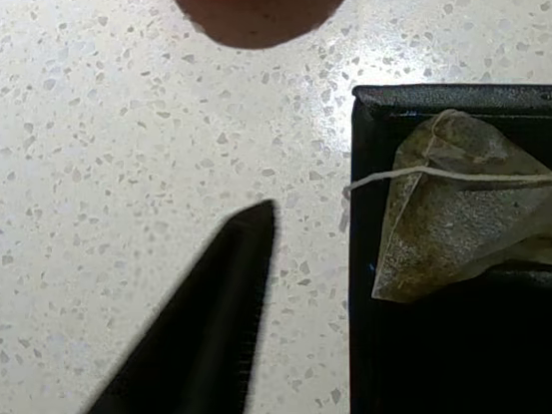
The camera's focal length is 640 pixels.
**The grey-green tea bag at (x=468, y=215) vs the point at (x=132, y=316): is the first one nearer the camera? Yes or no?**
yes

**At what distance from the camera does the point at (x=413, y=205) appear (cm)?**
I'd estimate 12.4 centimeters.

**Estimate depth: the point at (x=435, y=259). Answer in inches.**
Somewhere near 4.8 inches.

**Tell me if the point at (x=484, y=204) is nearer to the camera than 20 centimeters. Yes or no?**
yes

